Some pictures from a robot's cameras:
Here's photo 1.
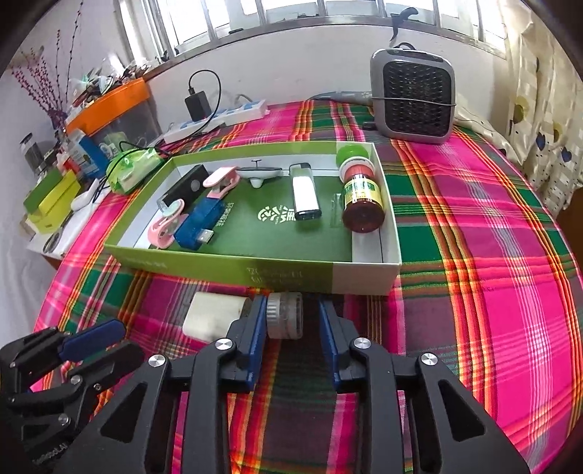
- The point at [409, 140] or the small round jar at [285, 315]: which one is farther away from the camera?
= point at [409, 140]
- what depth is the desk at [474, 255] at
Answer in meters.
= 0.131
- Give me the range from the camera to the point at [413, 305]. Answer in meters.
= 0.122
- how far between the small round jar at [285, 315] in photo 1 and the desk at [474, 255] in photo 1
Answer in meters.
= 0.149
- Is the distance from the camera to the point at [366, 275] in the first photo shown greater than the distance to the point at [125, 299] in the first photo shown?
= nope
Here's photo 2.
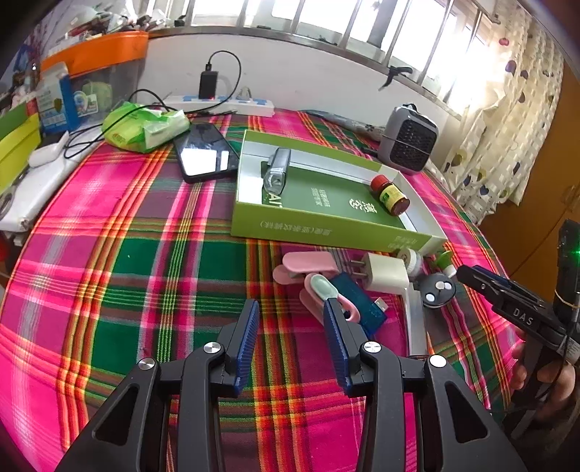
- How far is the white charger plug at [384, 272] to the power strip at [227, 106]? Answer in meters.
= 0.433
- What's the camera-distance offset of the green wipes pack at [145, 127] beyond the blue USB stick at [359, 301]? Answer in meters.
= 0.054
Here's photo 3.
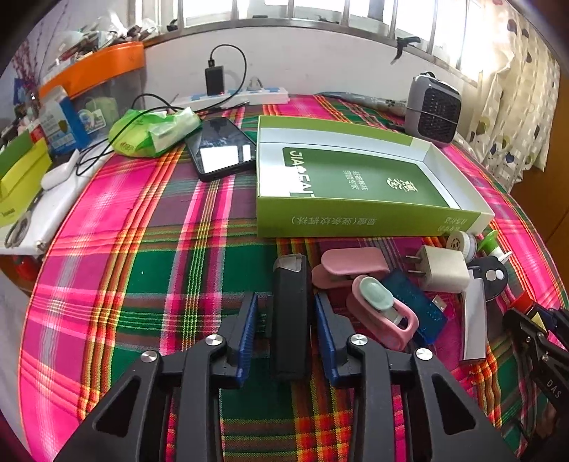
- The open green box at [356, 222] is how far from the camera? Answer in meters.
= 0.139
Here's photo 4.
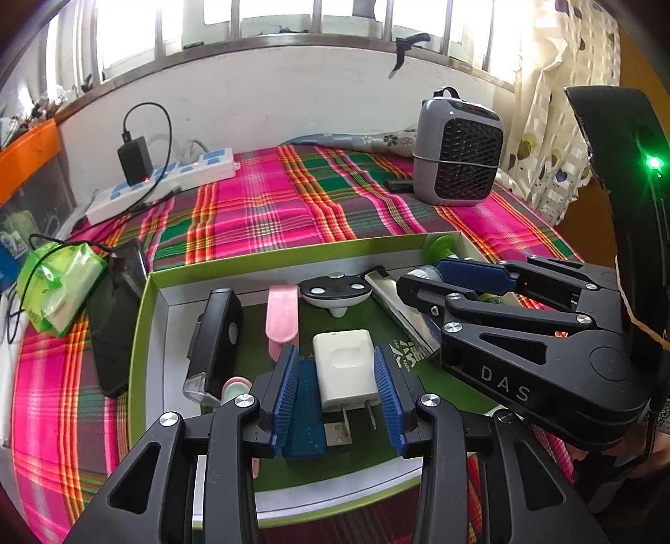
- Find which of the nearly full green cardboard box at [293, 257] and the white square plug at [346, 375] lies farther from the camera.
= nearly full green cardboard box
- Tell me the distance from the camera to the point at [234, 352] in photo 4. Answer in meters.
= 0.136
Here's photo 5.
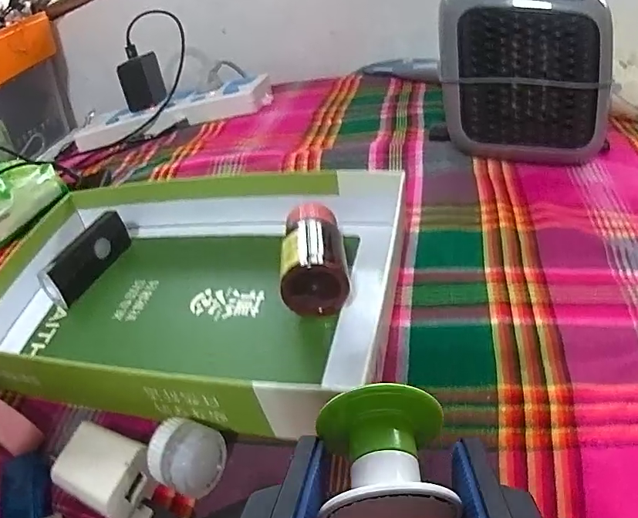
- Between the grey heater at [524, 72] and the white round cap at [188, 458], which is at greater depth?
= grey heater
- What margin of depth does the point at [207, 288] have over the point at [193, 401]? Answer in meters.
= 0.082
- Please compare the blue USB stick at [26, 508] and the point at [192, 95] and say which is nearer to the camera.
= blue USB stick at [26, 508]
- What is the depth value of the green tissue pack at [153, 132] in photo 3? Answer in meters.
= 0.204
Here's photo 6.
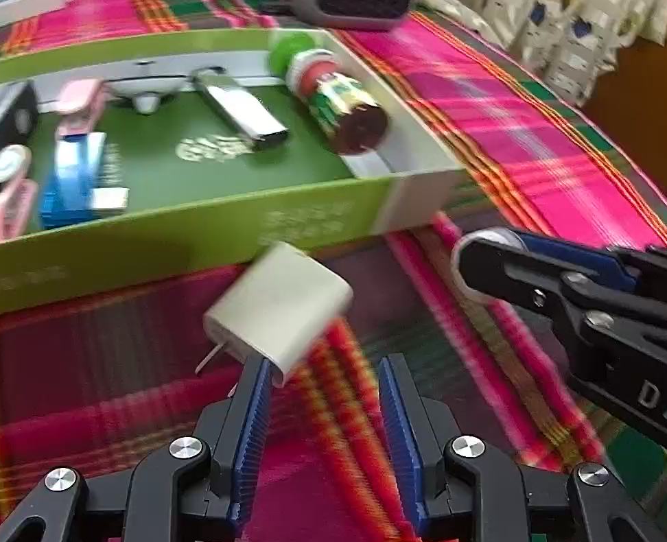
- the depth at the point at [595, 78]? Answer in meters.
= 0.745
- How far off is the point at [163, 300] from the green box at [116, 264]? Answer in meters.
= 0.024
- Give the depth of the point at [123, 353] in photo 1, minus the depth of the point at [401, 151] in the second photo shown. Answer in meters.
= -0.272
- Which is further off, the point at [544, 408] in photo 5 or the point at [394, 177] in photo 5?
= point at [394, 177] in photo 5
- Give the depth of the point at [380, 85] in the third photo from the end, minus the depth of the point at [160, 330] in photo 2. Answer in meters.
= 0.254
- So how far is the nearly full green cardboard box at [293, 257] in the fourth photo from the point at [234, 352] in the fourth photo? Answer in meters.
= 0.070
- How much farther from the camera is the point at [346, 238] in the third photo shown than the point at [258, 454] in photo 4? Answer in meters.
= 0.094
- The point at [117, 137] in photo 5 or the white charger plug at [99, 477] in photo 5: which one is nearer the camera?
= white charger plug at [99, 477] in photo 5
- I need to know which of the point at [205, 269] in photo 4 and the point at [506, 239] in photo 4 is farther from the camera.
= point at [506, 239] in photo 4
